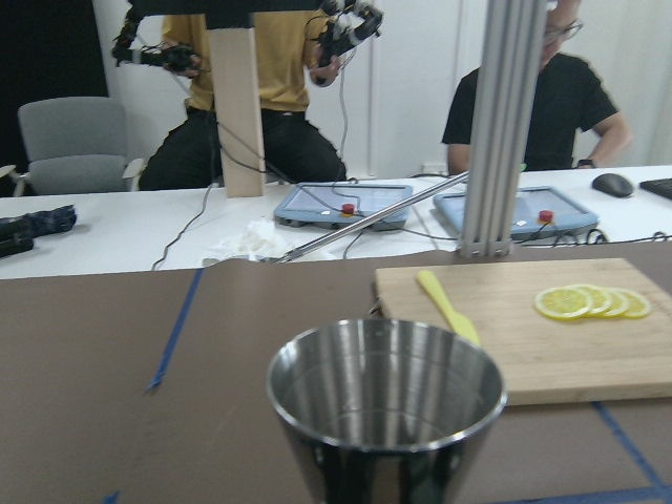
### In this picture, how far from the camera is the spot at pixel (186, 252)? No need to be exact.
~97 cm.

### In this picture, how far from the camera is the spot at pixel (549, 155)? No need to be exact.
~161 cm.

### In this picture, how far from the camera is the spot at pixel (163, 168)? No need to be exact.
~139 cm.

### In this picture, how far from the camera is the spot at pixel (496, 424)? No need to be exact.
~41 cm.

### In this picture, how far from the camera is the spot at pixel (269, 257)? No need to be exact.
~90 cm.

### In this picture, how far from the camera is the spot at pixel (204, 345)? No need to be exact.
~52 cm.

